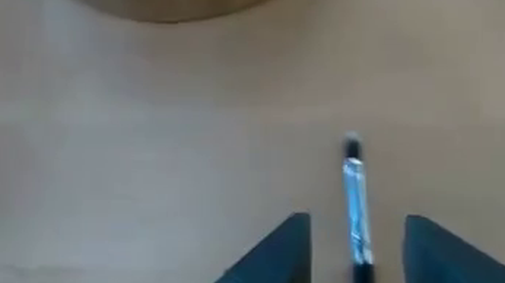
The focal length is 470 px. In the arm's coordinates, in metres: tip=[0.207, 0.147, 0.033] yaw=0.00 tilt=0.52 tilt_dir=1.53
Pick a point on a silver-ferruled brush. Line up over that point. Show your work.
Silver-ferruled brush: at (358, 203)
Where the gripper would land: (352, 240)
Offset right in the picture ≈ 0.002 m
Offset up in the picture ≈ 0.011 m
Picture right, in the arm's axes = (cos(yaw), sin(yaw)) = (cos(0.00), sin(0.00)) = (1.000, 0.000)
Picture up, in the arm's axes = (-sin(yaw), cos(yaw)) = (0.000, 1.000)
Move = offset right × picture right + offset up × picture up = 0.002 × (1.000, 0.000) + 0.011 × (0.000, 1.000) = (0.002, 0.011) m
New position = tip + move = (0.207, 0.147) + (0.002, 0.011) = (0.209, 0.158) m
Distance to move = √(0.002² + 0.011²) = 0.011 m
Already lined up (within 0.02 m)? 0.011 < 0.02, so yes
